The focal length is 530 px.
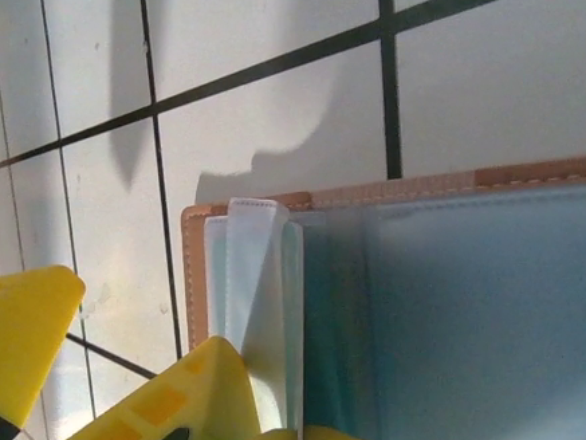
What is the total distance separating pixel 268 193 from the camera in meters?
0.14

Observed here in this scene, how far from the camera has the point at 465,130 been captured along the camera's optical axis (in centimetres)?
9.6

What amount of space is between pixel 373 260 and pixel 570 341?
1.64 inches

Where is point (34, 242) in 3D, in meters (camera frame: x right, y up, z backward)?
(-0.153, -0.013, -0.310)

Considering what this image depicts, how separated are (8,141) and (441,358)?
1.031 ft

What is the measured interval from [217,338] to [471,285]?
0.231 ft

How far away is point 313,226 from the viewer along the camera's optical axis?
12.4 cm

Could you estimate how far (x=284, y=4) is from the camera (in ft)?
0.42

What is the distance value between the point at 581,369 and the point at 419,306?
31mm

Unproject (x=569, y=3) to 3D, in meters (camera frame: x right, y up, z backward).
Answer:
(0.041, 0.032, -0.081)

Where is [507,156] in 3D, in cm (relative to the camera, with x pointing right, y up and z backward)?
(3.6, 1.1, -9.0)

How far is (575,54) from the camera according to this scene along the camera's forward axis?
0.08 meters

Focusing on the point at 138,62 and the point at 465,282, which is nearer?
the point at 465,282

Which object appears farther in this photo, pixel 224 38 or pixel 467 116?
pixel 224 38

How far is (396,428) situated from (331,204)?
50 mm

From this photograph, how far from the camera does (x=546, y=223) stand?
8.1 cm

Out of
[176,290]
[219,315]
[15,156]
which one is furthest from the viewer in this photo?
[15,156]

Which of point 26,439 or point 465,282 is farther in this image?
point 26,439

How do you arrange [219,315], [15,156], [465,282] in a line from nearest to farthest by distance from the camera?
[465,282]
[219,315]
[15,156]

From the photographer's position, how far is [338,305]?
11.9 centimetres

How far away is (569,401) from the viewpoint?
3.09 inches

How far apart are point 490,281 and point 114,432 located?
82 mm

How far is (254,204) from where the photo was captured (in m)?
0.14
